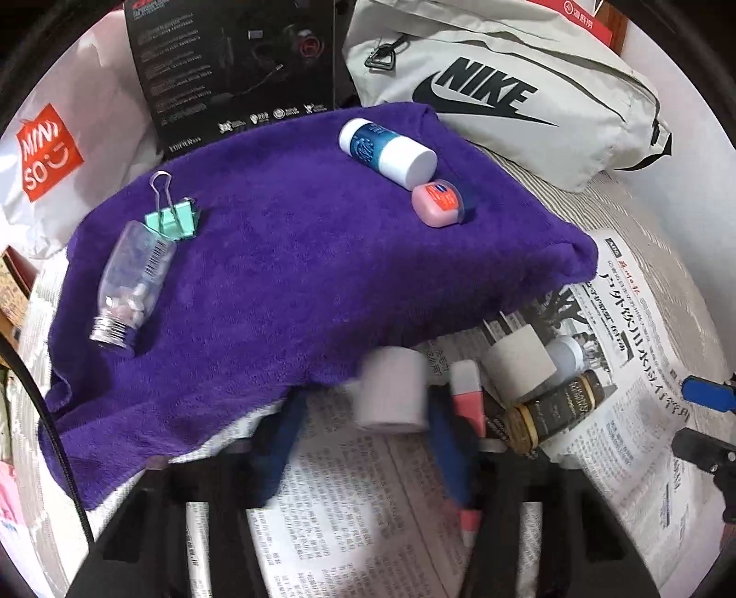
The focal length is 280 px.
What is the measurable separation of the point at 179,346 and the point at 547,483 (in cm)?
17.6

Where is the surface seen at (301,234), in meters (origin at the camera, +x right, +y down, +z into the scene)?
(-0.039, -0.053, 0.169)

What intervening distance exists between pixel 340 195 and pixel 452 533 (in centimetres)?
21.6

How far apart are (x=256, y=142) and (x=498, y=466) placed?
10.32 inches

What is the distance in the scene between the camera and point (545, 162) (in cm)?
21.2

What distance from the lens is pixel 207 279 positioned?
0.500 ft

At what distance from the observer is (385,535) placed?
99 mm

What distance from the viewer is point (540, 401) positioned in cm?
11.0

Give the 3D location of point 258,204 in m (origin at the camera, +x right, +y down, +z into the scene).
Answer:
(-0.077, -0.084, 0.184)

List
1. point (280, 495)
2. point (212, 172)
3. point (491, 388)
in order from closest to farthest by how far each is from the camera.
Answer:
1. point (280, 495)
2. point (491, 388)
3. point (212, 172)

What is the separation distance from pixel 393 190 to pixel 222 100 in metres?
0.221

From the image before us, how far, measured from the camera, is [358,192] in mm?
190

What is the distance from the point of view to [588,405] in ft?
0.371

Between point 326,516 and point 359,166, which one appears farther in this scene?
point 359,166

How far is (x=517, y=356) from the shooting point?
0.115m

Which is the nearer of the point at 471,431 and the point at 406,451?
the point at 471,431

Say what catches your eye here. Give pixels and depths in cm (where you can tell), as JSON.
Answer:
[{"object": "pink tin", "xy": [437, 203], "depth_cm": 16.2}, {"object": "newspaper", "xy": [350, 529], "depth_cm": 10.0}, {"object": "green clip", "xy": [173, 216], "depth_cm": 15.9}, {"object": "white plug", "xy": [520, 364], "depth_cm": 11.4}, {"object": "clear bottle", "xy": [134, 281]}, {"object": "purple towel", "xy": [299, 258], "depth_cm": 16.1}]

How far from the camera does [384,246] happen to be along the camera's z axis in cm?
16.6
